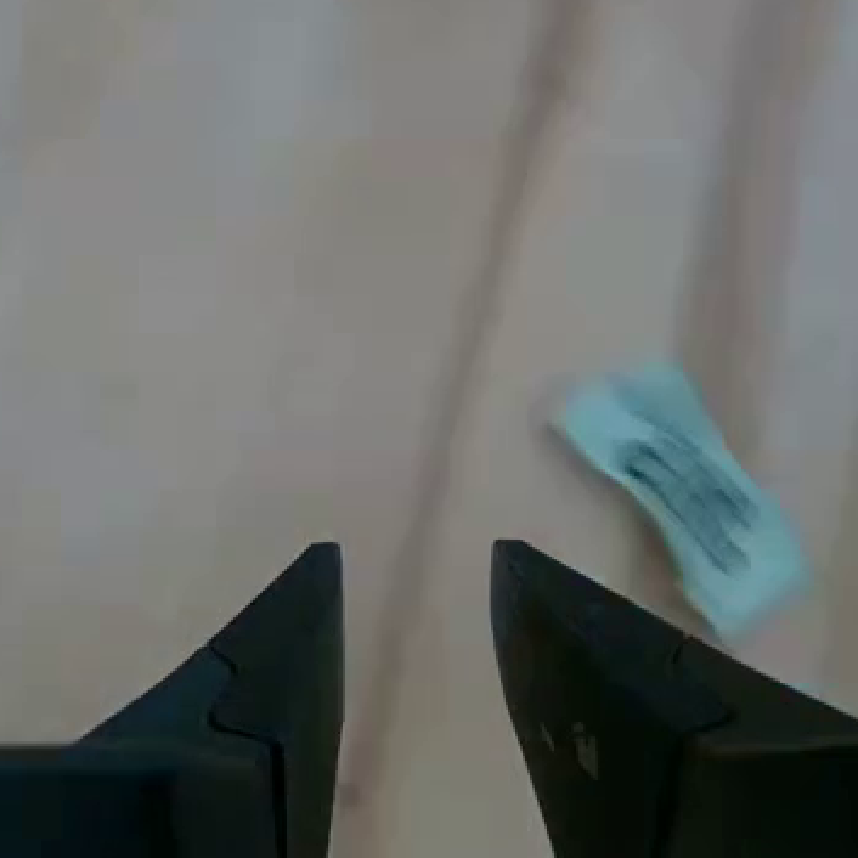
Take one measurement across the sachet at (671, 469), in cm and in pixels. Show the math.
Real size ≈ 6.2 cm
Edges: (601, 378), (777, 607)
Size in the image = √((777 - 601)² + (607 - 378)²) = 289 px
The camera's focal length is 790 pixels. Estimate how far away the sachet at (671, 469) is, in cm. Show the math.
Distance from the camera = focal length × real size / size in the image = 790 × 6.2 / 289 = 16.9 cm
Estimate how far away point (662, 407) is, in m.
0.171
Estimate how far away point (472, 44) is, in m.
0.183
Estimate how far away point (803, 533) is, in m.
0.171
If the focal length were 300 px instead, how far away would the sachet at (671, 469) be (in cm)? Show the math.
Distance from the camera = focal length × real size / size in the image = 300 × 6.2 / 289 = 6.4 cm
